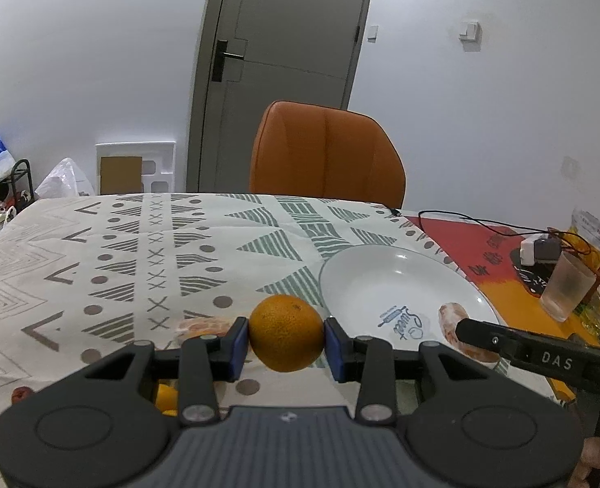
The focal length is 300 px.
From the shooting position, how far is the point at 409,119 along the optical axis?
1225 millimetres

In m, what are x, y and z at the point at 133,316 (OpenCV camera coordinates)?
(-0.145, 0.063, 0.231)

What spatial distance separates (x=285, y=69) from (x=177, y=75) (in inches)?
23.05

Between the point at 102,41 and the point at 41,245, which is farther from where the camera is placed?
the point at 102,41

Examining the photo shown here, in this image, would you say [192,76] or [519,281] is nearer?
[519,281]

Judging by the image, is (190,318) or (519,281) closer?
(190,318)

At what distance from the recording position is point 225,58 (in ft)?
4.409

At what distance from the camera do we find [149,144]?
1422 mm

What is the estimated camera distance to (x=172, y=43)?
1.206 m

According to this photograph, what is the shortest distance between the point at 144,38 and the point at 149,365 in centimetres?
169.1

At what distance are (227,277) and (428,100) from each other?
3.898ft

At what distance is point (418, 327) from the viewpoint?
0.299m

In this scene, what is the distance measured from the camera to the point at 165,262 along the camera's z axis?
311 mm

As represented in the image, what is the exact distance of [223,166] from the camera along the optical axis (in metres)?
1.653

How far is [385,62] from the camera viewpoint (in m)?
1.321

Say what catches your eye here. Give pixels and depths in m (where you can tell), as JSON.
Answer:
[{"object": "small red fruit", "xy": [20, 394]}, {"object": "segment", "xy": [452, 327]}, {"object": "orange chair", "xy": [326, 155], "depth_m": 0.823}, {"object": "white plate", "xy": [376, 278], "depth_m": 0.348}, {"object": "plastic cup", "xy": [568, 286]}]

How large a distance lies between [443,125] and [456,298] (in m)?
0.965

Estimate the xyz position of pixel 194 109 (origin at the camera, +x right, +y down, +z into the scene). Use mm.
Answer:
(-556, -723, 1437)
